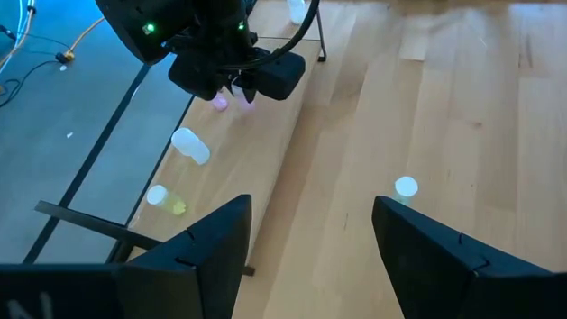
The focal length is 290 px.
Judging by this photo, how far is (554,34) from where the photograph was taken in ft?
1.546

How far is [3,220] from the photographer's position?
1695 millimetres

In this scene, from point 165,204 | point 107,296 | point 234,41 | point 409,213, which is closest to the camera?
point 107,296

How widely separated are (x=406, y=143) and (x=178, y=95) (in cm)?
166.3

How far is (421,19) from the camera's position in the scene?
0.549 m

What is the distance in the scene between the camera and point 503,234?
1.191ft

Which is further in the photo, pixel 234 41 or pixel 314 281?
pixel 314 281

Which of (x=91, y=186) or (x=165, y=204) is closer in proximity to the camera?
(x=165, y=204)

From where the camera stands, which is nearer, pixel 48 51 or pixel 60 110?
pixel 60 110

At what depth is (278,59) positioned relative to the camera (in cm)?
34.8

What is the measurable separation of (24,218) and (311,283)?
1995 millimetres

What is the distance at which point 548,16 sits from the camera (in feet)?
1.606

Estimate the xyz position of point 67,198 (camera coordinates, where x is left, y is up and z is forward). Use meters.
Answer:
(1.226, -0.222, 1.647)

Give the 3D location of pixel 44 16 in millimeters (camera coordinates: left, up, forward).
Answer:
(2106, 1261, 2576)

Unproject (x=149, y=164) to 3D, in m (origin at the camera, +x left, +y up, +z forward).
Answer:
(0.748, -0.027, 1.627)

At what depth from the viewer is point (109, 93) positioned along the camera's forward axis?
1.981 metres

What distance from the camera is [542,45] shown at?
0.468 meters

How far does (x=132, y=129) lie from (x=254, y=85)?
1.687 meters

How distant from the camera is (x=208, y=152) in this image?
18.00 inches

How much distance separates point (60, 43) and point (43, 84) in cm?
41.2

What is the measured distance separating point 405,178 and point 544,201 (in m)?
0.189

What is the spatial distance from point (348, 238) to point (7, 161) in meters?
2.411

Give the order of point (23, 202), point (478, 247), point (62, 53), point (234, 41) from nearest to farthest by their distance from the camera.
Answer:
point (478, 247) → point (234, 41) → point (23, 202) → point (62, 53)
